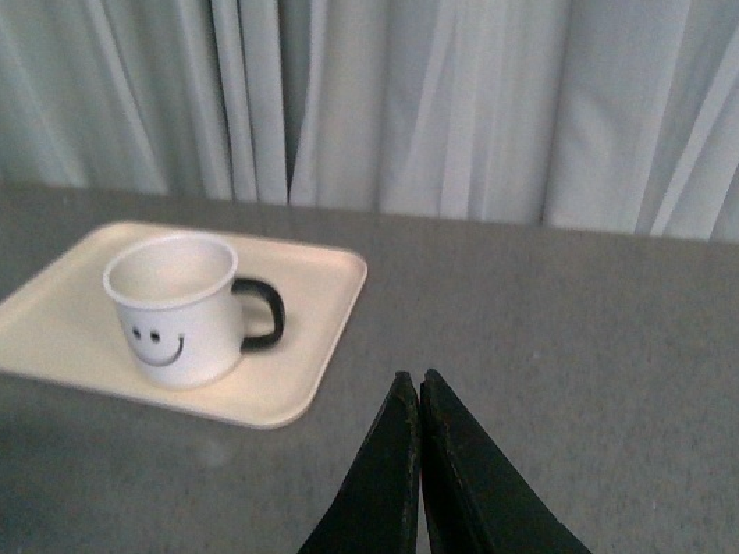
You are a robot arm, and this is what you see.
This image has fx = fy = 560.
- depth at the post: not in this picture
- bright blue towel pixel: bright blue towel not found
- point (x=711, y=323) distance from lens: 19.3 in
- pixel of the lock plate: no lock plate visible
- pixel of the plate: (x=305, y=326)
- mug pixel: (x=180, y=311)
